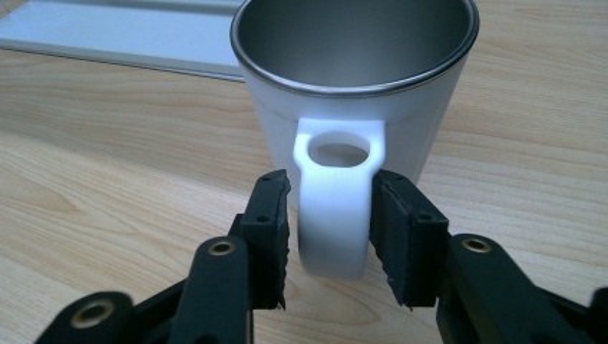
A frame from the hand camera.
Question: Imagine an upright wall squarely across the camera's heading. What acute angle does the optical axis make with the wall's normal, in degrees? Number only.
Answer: 55

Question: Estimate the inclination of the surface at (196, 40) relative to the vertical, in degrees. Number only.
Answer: 88

